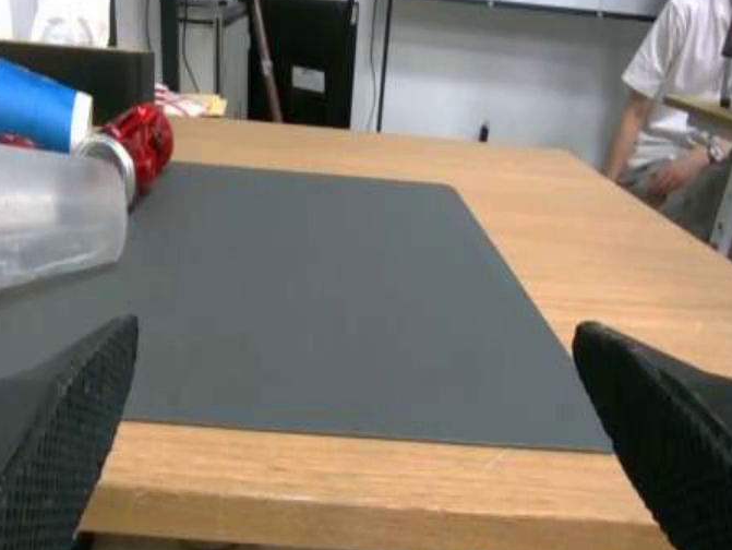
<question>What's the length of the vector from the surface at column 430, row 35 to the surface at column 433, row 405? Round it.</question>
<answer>111 in</answer>
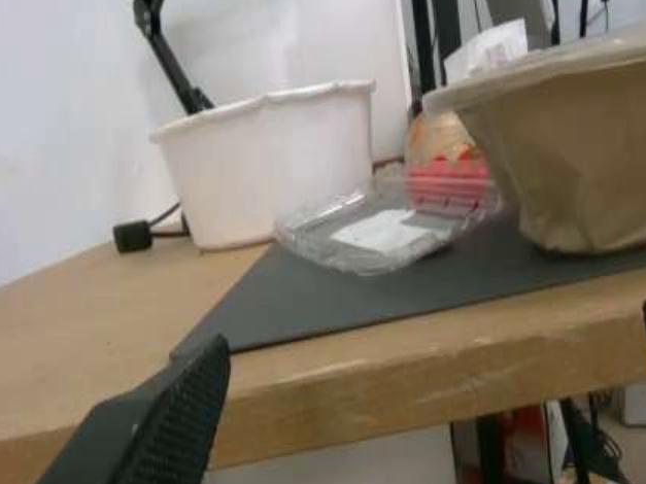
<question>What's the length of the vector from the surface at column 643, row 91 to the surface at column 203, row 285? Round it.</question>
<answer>12 in</answer>
